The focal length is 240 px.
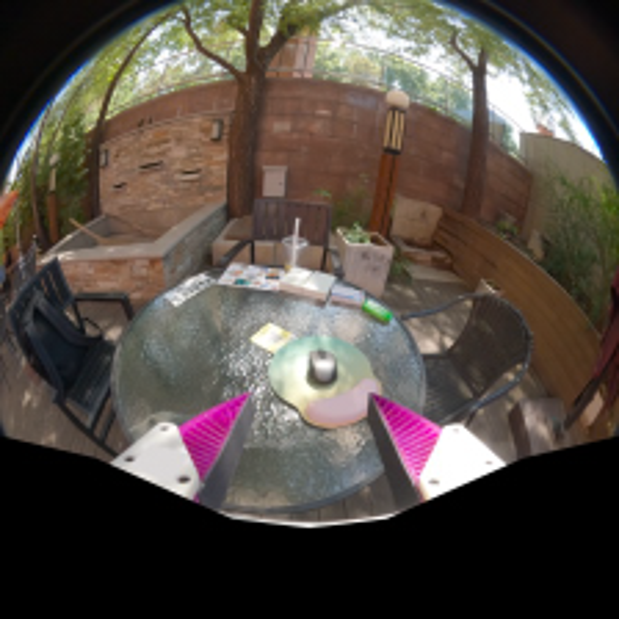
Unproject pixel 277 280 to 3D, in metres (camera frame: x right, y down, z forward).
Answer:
(-0.108, -0.094, 0.801)

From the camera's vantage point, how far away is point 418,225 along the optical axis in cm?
342.2

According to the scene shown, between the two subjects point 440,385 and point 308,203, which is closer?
point 440,385

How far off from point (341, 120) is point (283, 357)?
3.542 meters

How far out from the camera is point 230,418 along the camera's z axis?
0.116m

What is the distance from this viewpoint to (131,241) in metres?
2.932

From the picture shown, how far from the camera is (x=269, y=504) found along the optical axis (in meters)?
0.270

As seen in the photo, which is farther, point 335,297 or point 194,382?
point 335,297

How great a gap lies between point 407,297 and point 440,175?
2.435 meters

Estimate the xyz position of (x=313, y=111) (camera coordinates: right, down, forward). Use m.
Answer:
(0.052, -2.783, 2.556)

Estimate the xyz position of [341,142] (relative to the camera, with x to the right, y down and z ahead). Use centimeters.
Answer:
(44.9, -238.7, 284.7)

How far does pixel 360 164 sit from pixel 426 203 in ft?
3.980

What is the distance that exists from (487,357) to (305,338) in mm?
877

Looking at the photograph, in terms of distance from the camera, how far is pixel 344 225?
131.50 inches

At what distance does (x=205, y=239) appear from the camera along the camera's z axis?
2.470m

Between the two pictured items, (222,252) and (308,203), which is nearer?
(308,203)

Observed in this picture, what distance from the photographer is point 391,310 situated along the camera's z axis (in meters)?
0.724

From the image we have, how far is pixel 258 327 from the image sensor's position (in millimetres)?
605

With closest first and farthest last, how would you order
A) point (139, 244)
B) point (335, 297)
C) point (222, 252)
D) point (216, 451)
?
point (216, 451) < point (335, 297) < point (139, 244) < point (222, 252)

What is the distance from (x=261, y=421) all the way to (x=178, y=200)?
3666 millimetres

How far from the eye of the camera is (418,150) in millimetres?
2835

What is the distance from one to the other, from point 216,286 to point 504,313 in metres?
1.166

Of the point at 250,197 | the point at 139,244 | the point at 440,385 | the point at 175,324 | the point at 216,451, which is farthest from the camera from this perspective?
the point at 250,197
